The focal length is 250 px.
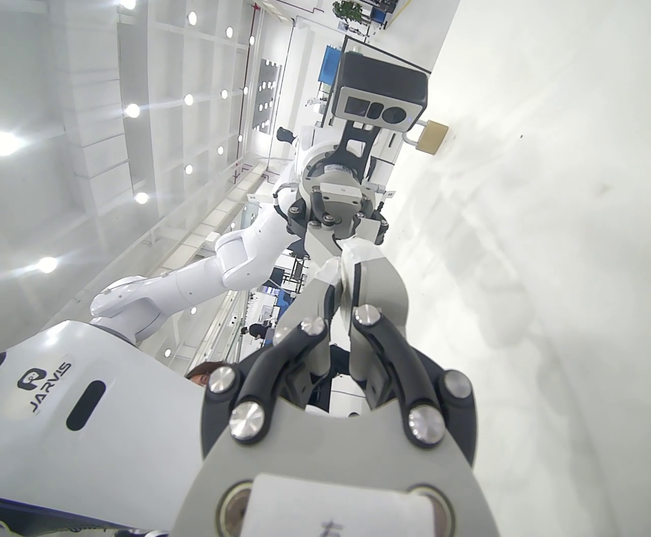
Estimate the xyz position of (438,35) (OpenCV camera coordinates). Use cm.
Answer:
(115.4, -220.5, 227.5)

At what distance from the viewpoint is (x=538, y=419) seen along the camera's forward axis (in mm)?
150

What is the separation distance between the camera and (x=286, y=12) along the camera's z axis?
4.959 meters

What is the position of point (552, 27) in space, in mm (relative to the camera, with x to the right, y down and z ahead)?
(220, -220, 201)

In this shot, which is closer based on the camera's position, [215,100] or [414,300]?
[414,300]

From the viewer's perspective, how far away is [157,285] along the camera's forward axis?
467 millimetres

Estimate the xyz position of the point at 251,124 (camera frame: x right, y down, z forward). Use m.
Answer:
(-1.775, -3.292, 5.973)

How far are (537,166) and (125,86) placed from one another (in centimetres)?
465.2

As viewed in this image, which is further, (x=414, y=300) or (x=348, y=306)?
(x=414, y=300)

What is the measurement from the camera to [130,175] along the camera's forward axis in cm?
367.7

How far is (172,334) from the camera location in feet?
16.694

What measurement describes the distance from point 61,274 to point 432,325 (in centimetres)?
469.3

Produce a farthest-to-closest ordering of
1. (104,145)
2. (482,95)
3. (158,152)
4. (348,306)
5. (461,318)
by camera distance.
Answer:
(158,152), (104,145), (482,95), (461,318), (348,306)

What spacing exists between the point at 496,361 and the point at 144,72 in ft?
16.073

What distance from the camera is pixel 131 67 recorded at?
3.062 m

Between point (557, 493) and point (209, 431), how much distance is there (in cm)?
20.6

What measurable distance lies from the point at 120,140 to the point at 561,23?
4652mm

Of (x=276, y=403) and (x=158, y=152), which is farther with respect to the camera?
(x=158, y=152)

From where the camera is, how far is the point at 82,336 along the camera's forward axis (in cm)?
37.5

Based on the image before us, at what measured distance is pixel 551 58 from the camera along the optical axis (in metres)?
0.199

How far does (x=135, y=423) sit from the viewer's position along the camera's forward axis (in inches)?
13.32

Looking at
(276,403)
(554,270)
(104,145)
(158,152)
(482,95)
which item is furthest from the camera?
(158,152)

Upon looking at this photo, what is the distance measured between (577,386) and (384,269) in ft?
0.499
